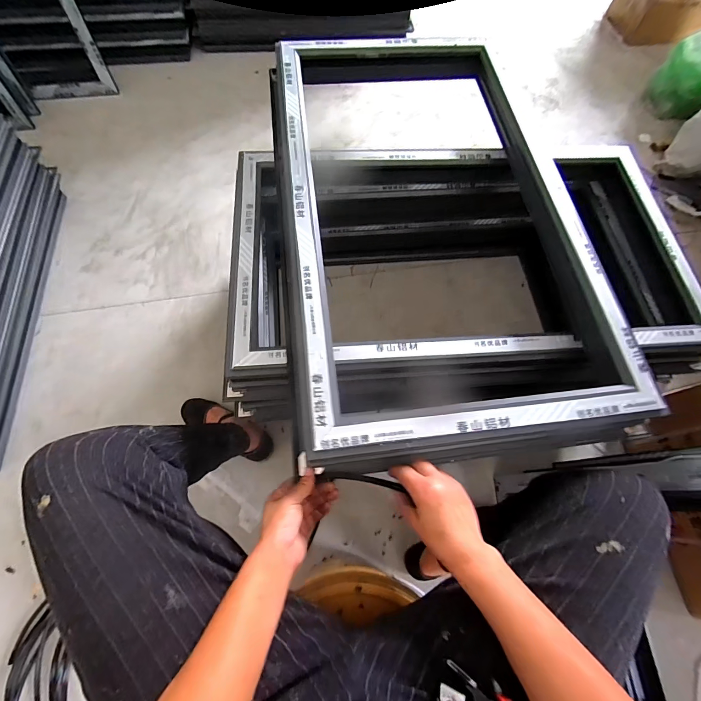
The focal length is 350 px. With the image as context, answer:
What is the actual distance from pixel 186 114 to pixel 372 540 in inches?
65.98

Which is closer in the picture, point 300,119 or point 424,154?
point 300,119

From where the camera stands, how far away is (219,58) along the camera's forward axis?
1462 mm

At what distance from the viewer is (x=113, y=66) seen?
4.361 ft

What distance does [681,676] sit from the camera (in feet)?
2.512

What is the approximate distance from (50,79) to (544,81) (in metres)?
1.923

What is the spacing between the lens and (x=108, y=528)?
378 millimetres

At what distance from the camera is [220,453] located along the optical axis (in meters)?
0.684

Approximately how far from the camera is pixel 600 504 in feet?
1.392

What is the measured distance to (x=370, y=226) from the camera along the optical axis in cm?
95.8

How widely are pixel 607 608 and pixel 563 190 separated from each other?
606mm

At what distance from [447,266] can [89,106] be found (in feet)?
4.950

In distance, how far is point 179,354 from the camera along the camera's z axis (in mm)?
999

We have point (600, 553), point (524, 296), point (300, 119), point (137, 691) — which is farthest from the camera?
point (524, 296)

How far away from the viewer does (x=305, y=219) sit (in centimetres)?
56.9

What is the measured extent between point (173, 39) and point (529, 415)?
1850 mm

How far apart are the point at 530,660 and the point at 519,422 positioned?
0.789 feet

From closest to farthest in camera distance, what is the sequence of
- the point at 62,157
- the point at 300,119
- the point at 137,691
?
the point at 137,691 < the point at 300,119 < the point at 62,157

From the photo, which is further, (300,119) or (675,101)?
(675,101)

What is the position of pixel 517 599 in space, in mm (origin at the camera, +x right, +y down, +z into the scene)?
(166, 248, 347)

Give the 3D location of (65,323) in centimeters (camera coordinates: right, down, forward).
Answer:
(-81.3, -7.7, 99.3)

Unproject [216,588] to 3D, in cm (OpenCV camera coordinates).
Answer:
(-15.0, 26.5, 38.8)

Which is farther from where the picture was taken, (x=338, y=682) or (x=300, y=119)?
(x=300, y=119)
